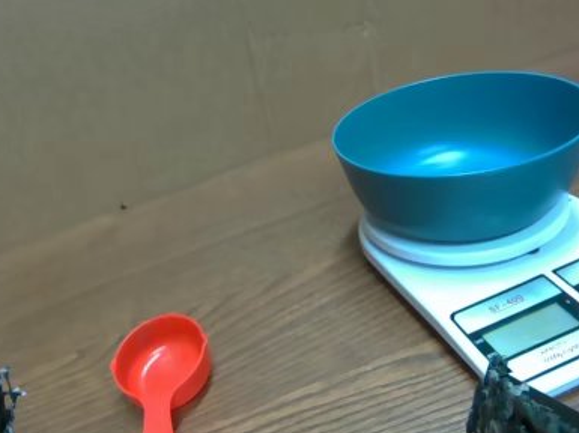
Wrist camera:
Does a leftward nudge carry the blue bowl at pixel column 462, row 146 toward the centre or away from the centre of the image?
Toward the centre.

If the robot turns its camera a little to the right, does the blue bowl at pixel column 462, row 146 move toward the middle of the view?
Yes.

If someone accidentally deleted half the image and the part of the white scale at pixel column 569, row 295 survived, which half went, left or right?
Left.

